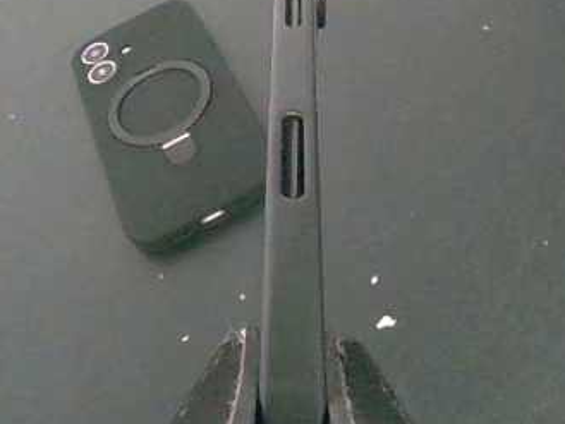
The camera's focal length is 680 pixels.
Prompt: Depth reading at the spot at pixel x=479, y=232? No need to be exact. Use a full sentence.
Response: Relative to the camera, the spot at pixel x=479, y=232 sits at a depth of 10 inches.

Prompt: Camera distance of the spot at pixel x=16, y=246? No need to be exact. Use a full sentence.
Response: Relative to the camera, the spot at pixel x=16, y=246 sits at a depth of 13 inches.

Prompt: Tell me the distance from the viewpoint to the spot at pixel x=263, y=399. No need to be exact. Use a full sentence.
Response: Relative to the camera, the spot at pixel x=263, y=399 sits at a depth of 3 inches.

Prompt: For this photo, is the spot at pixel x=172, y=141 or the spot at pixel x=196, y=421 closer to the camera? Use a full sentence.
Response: Of the two, the spot at pixel x=172, y=141 and the spot at pixel x=196, y=421, the one nearest the camera is the spot at pixel x=196, y=421.

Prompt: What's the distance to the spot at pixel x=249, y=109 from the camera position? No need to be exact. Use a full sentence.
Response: From the look of it, the spot at pixel x=249, y=109 is 12 inches from the camera.

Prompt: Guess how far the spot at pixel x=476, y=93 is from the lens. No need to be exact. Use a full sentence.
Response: Relative to the camera, the spot at pixel x=476, y=93 sits at a depth of 12 inches.

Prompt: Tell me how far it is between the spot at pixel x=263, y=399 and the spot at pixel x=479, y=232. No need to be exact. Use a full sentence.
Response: The segment joining the spot at pixel x=263, y=399 and the spot at pixel x=479, y=232 has a length of 8 inches.

